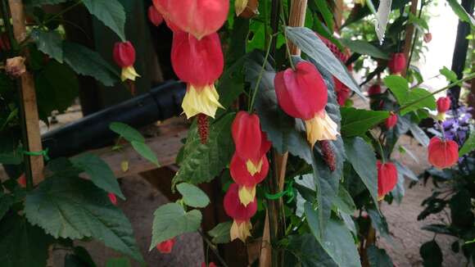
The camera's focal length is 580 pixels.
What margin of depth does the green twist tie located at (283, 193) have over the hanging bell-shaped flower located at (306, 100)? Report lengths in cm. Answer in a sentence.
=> Measured from the camera, the green twist tie located at (283, 193) sits behind the hanging bell-shaped flower located at (306, 100) by 7.1 centimeters.
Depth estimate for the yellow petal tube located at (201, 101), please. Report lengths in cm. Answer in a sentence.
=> The yellow petal tube located at (201, 101) sits 27.1 centimeters from the camera.
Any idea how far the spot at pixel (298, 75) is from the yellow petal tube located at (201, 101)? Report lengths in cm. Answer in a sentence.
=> As the crow flies, the spot at pixel (298, 75) to the yellow petal tube located at (201, 101) is 5.0 centimeters.
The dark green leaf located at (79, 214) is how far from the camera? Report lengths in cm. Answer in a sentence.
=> From the look of it, the dark green leaf located at (79, 214) is 39.1 centimeters from the camera.
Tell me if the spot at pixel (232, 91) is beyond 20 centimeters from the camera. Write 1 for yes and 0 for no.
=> 1
